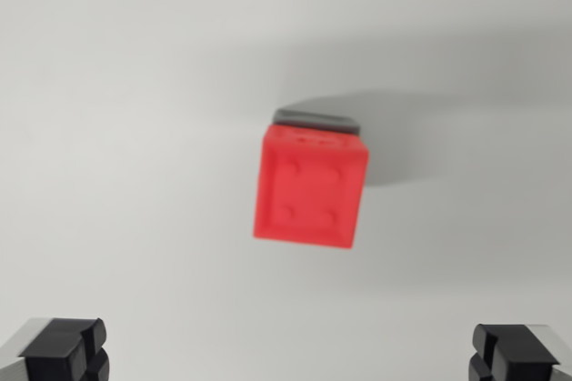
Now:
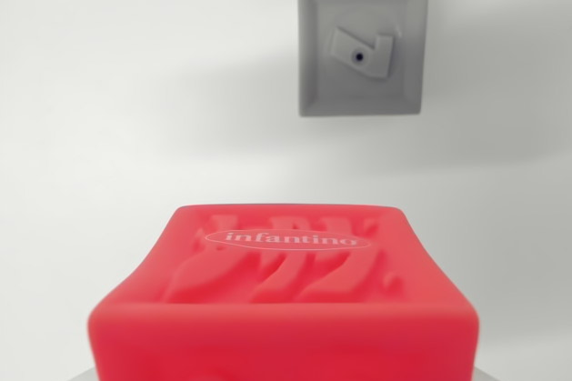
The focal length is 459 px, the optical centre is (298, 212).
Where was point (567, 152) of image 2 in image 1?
[459, 239]
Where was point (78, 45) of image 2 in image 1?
[105, 119]
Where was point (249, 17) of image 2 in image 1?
[237, 117]
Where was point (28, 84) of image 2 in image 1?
[62, 141]
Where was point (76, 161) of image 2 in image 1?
[91, 202]
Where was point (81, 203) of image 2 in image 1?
[90, 234]
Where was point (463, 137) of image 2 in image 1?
[385, 220]
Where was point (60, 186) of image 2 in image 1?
[75, 220]
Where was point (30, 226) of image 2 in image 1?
[46, 247]
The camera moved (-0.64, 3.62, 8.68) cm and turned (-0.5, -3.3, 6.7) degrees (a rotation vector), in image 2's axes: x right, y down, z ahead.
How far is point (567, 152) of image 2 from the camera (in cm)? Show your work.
Match in image 1: (459, 239)
Lens distortion: small
Corrected for the turn = (459, 239) rotated by (0.5, 3.3, -6.7) degrees = (491, 215)
Parallax in x = 491 - 567 = -76 px
Pixels from centre = 491 - 298 = 193 px
Depth = (focal length * move right - pixels from centre * move ahead) / parallax = (459 * (-0.64) - 193 * 8.68) / (-76) = (-293.76 - 1675.24) / (-76) = -1969 / (-76) = 25.9 cm
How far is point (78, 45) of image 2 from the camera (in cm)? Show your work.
Match in image 1: (105, 119)
Lens distortion: small
Corrected for the turn = (105, 119) rotated by (0.5, 3.3, -6.7) degrees = (126, 138)
Parallax in y = 138 - 45 = 93 px
Pixels from centre = 138 - 212 = -74 px
Depth = (focal length * move down - pixels from centre * move ahead) / parallax = (459 * 3.62 - (-74) * 8.68) / 93 = (1661.58 - (-642.32)) / 93 = 2303.9 / 93 = 24.8 cm
